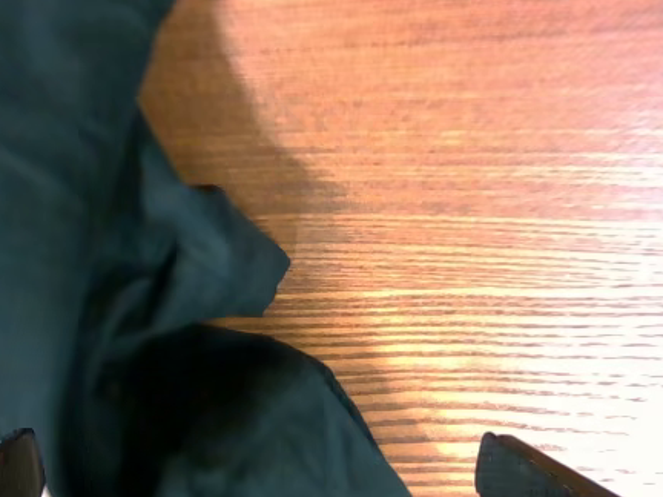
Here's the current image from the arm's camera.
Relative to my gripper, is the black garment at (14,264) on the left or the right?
left
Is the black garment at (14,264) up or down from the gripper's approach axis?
down
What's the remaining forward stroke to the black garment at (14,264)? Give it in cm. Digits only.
14.4
